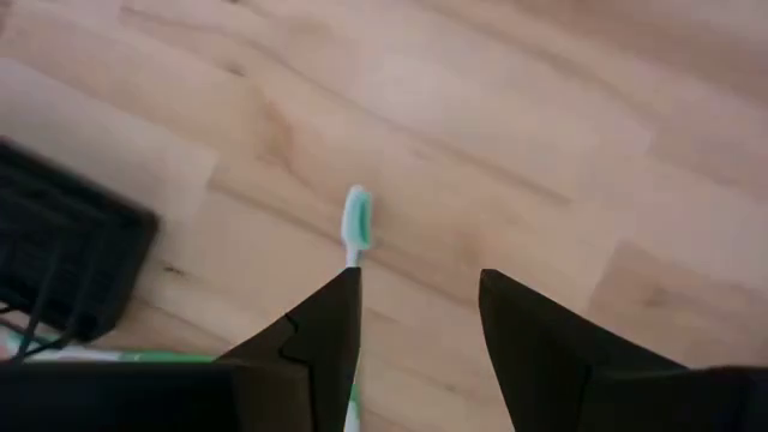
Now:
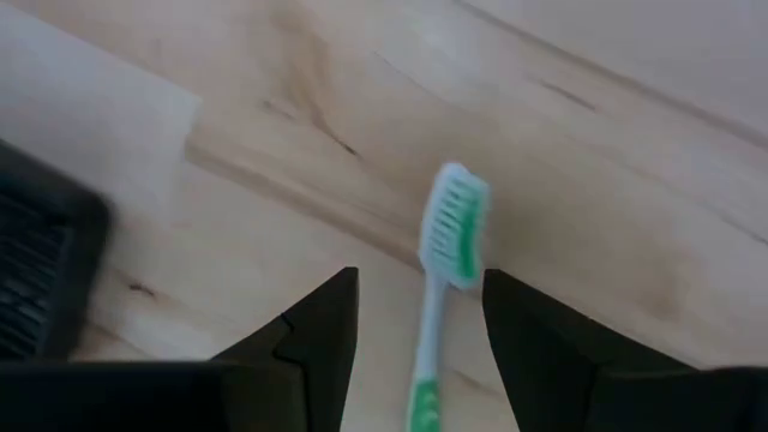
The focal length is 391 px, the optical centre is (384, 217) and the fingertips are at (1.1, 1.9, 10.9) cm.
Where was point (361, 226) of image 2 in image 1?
[312, 224]
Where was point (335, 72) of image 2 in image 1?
[296, 141]
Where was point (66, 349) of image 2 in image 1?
[115, 320]
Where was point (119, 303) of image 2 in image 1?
[157, 281]
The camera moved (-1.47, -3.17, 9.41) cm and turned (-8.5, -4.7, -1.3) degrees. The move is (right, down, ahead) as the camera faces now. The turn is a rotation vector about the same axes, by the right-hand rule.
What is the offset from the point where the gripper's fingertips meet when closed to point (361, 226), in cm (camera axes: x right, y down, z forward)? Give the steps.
In image 1: (312, 224)
Lens distortion: small
Without the rotation = (312, 224) rotated by (8.5, 4.7, 1.3) degrees = (345, 165)
Parallax in y = 165 - 226 = -61 px
Pixels from centre = 165 - 217 = -52 px
Depth = (focal length * move down - pixels from centre * move ahead) / parallax = (391 * (-3.17) - (-52) * 9.41) / (-61) = (-1239.47 - (-489.32)) / (-61) = -750.15 / (-61) = 12.3 cm
Right of the camera = (x - centre x) * depth / focal length = (361 - 384) * 12.3 / 391 = -0.7 cm
Down from the camera = (y - centre y) * depth / focal length = (226 - 217) * 12.3 / 391 = 0.3 cm
From the fingertips = (right, down, depth) - fingertips = (-0.7, 0.3, 12.3) - (1.1, 1.9, 10.9) = (-1.8, -1.6, 1.4) cm
Between the fingers? no
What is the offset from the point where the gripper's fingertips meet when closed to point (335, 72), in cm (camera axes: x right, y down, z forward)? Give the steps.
In image 1: (296, 141)
Lens distortion: small
Without the rotation = (296, 141) rotated by (8.5, 4.7, 1.3) degrees = (329, 78)
Parallax in x = 329 - 335 = -6 px, too small to triangulate
Depth by eye ~ 11.4 cm
Right of the camera = (x - centre x) * depth / focal length = (335 - 384) * 11.4 / 391 = -1.4 cm
Down from the camera = (y - centre y) * depth / focal length = (72 - 217) * 11.4 / 391 = -4.2 cm
From the fingertips = (right, down, depth) - fingertips = (-1.4, -4.2, 11.4) - (1.1, 1.9, 10.9) = (-2.5, -6.1, 0.5) cm
Between the fingers? no
